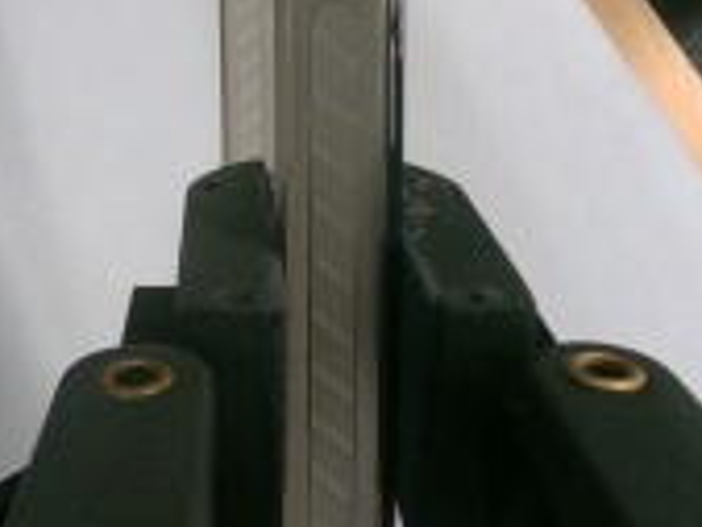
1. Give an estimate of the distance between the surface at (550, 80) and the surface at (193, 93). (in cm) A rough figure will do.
around 18 cm
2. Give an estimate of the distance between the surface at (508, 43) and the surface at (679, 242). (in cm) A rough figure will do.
around 11 cm
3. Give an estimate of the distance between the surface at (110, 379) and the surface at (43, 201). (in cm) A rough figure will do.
around 17 cm
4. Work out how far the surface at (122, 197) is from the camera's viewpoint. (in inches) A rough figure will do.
around 10 in
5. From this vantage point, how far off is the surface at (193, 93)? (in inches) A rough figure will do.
around 11 in
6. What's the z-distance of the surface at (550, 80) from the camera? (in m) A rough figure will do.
around 0.40 m
